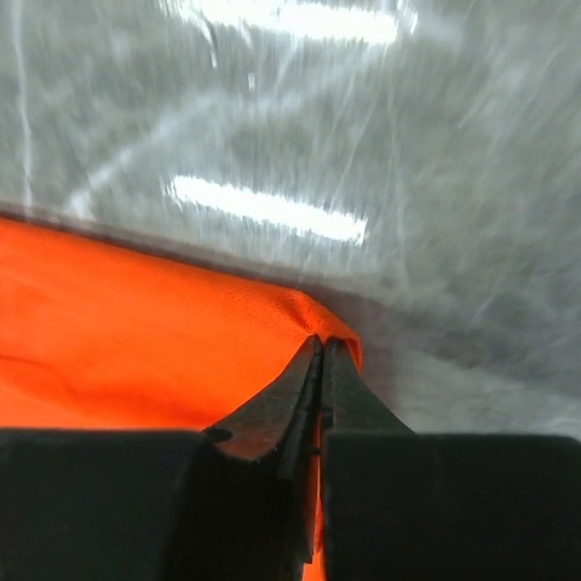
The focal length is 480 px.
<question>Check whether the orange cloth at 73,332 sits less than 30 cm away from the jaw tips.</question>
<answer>Yes</answer>
